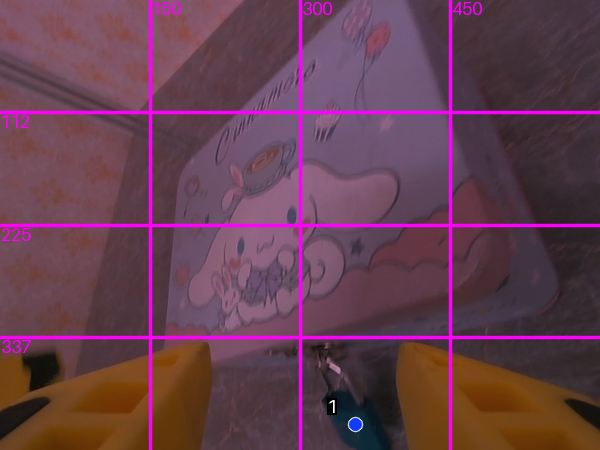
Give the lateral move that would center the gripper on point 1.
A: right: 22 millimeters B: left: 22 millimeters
A: right: 22 millimeters
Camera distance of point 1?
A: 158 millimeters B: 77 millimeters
A: 158 millimeters
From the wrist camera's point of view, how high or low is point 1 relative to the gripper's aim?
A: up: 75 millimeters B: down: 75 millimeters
B: down: 75 millimeters
